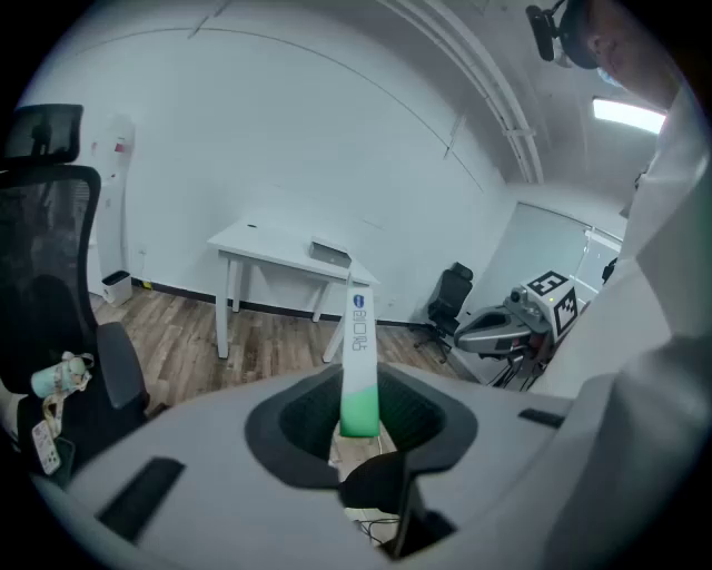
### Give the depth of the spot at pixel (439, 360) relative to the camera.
From the lens, the spot at pixel (439, 360) is about 77.4 inches away.

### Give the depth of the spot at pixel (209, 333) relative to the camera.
From the lens, the spot at pixel (209, 333) is about 36.6 inches away.

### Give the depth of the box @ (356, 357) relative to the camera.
From the lens, the box @ (356, 357) is about 4.5 inches away.

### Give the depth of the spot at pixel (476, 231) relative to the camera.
From the lens, the spot at pixel (476, 231) is about 80.0 inches away.

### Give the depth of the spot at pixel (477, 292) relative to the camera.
From the lens, the spot at pixel (477, 292) is about 84.7 inches away.

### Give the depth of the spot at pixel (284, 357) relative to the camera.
From the lens, the spot at pixel (284, 357) is about 43.3 inches away.

